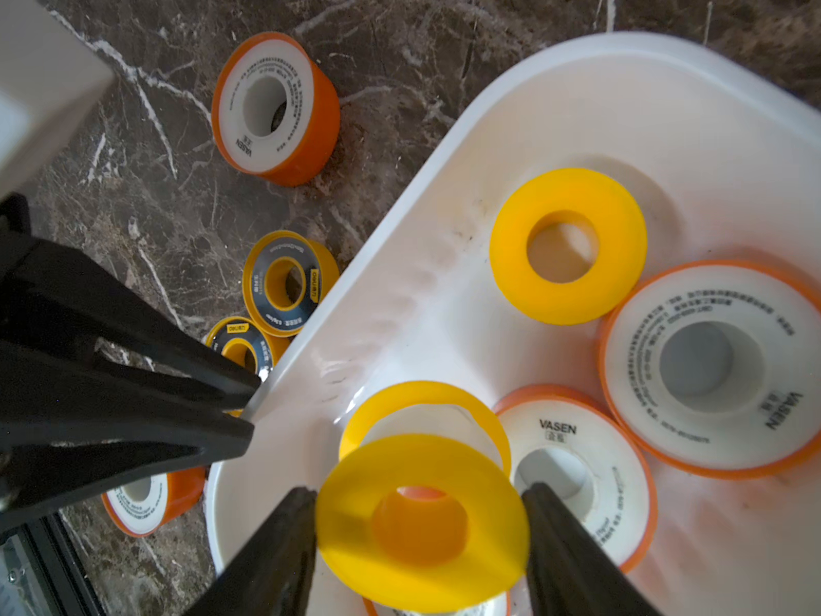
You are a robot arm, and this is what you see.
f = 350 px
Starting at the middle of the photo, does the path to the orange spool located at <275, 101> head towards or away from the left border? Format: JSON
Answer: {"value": "towards"}
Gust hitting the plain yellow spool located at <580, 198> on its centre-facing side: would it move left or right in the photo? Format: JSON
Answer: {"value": "right"}
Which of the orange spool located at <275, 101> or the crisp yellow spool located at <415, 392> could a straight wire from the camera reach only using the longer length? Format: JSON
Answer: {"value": "the orange spool"}
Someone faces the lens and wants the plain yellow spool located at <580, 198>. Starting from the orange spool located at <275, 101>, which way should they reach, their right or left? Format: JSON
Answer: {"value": "left"}
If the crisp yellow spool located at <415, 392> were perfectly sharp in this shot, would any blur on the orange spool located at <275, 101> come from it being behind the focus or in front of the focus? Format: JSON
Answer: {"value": "behind the focus"}
